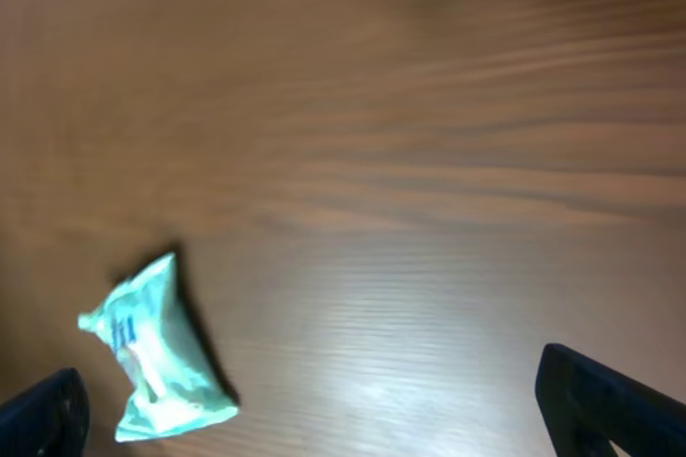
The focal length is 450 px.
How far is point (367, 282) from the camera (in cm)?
27.4
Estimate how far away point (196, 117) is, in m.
0.29
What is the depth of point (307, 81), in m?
0.26
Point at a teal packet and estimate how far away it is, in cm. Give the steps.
Location: (181, 401)
Opposite edges: (119, 286), (180, 432)
Size in the image = sqrt((180 - 119)**2 + (432 - 286)**2) = 158 px
Physical size ~ 10.8 cm
Distance = focal length * physical size / size in the image = 450 * 10.8 / 158 = 30.8 cm
